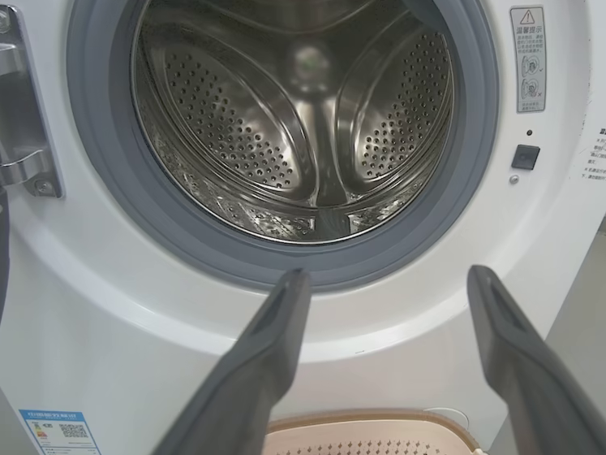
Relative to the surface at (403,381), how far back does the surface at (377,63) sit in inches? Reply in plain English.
From the camera, the surface at (377,63) is more distant than the surface at (403,381) by 7.4 inches.
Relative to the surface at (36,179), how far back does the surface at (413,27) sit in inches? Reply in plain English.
From the camera, the surface at (413,27) is more distant than the surface at (36,179) by 9.0 inches.
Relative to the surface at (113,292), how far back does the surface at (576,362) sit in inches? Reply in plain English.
From the camera, the surface at (576,362) is more distant than the surface at (113,292) by 11.6 inches.
